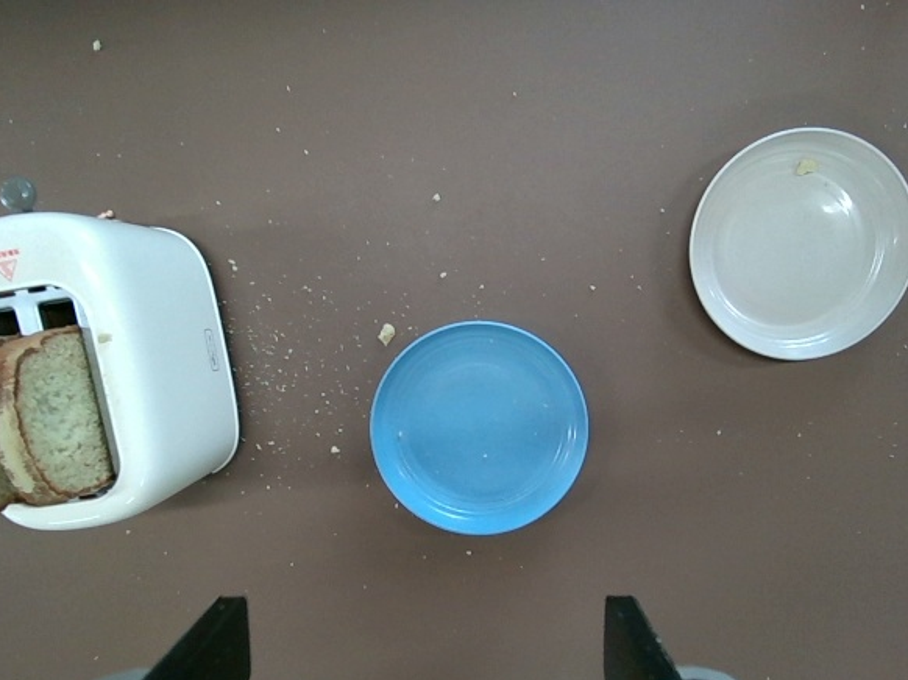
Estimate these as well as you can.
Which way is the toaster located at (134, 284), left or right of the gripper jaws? left
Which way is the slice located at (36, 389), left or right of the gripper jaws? left
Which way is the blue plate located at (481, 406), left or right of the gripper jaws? right
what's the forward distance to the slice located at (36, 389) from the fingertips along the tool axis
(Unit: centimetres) 20.3 centimetres
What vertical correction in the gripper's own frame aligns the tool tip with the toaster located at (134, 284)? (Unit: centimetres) 10.7 centimetres up
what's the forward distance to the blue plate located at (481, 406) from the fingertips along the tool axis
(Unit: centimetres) 40.4 centimetres
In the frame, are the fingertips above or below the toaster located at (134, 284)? below
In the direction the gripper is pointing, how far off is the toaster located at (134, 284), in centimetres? 27.3 centimetres
